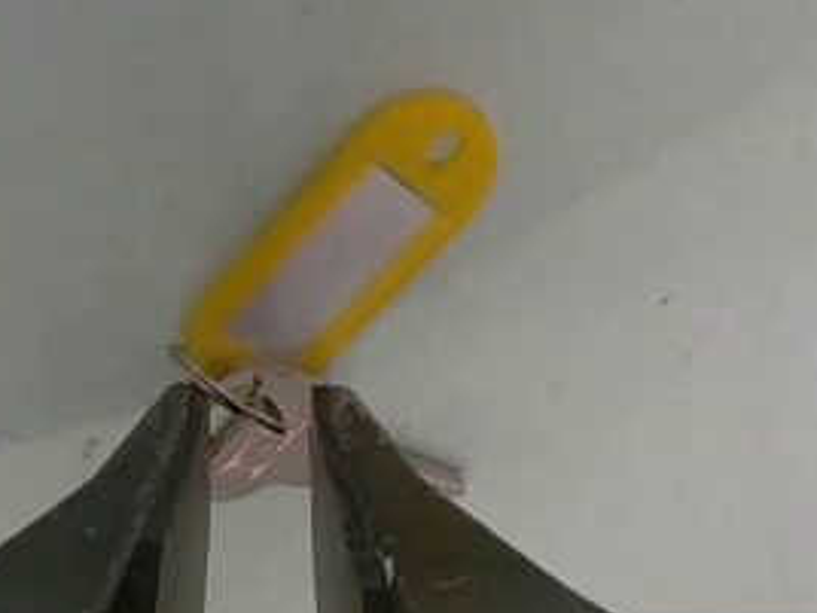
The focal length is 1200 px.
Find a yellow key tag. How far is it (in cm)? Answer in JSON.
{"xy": [406, 181], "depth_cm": 14.4}
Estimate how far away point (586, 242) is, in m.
0.161
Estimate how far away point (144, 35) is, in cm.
12.4
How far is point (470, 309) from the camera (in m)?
0.161
